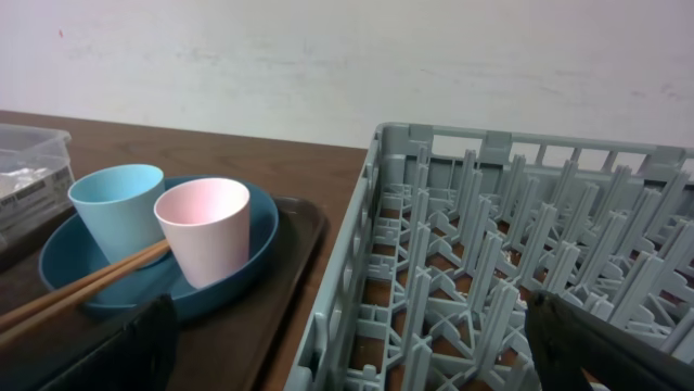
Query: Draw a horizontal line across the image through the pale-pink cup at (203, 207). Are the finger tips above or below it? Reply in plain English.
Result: In the image, the finger tips are below the pale-pink cup at (203, 207).
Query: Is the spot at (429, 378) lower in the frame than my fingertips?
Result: Yes.
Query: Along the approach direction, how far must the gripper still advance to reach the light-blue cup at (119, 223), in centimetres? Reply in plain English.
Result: Along the gripper's pointing direction, the light-blue cup at (119, 223) lies ahead of the fingertips by 18.6 centimetres.
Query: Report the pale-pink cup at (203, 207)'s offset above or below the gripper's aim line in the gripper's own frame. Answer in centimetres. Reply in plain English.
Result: The TCP, moving up or down in gripper coordinates to center on the pale-pink cup at (203, 207), needs to go 7.5 centimetres down.
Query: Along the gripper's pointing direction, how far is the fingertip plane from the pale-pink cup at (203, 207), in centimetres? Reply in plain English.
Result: In the pointing direction, the distance still to close between the jaws and the pale-pink cup at (203, 207) is 21.7 centimetres.
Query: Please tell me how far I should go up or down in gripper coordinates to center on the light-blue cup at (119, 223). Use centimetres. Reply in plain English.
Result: The up/down offset of the light-blue cup at (119, 223) from the tool axis, in the gripper's frame, is 7.4 centimetres down.
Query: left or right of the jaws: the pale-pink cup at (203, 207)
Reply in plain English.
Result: To grasp the pale-pink cup at (203, 207), the jaws have to slide left.
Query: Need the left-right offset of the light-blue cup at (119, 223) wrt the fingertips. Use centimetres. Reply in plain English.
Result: Seen from the wrist camera, the light-blue cup at (119, 223) is offset from the fingertips by 19.1 centimetres left.
